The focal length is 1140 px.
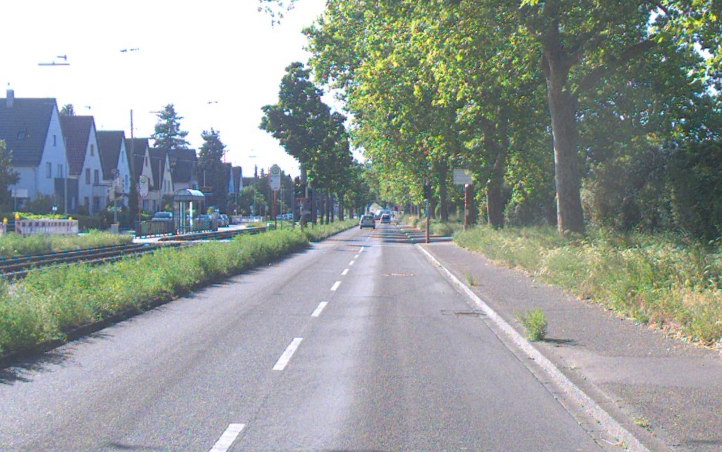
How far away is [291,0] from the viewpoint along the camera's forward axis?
27687mm

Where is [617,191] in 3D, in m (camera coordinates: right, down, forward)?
(11.90, -1.50, 52.37)

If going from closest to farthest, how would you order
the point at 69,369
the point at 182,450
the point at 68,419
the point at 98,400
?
the point at 182,450, the point at 68,419, the point at 98,400, the point at 69,369

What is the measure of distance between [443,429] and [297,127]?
6634 centimetres

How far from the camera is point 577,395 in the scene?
10112mm

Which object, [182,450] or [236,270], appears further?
[236,270]

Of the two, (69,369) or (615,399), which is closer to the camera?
(615,399)

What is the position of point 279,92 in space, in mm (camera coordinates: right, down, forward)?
(-5336, -8405, 75184)

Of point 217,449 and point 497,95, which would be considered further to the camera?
point 497,95

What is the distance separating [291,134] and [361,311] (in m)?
56.6

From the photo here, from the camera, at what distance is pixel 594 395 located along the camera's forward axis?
9.61 m

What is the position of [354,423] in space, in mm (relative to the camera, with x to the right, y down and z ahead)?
(-48, 1458, 8863)

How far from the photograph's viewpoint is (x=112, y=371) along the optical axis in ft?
38.6

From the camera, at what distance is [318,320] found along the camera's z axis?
1731 centimetres

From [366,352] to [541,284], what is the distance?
11.2 metres

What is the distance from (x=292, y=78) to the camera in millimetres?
75472

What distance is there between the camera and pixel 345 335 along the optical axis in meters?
15.3

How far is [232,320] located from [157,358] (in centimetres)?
460

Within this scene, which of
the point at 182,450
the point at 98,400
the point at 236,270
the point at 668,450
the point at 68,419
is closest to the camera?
the point at 668,450

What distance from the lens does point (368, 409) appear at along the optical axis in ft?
30.9

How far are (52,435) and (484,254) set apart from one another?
3017 centimetres

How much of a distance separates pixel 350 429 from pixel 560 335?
6.23 meters

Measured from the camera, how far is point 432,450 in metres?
7.77
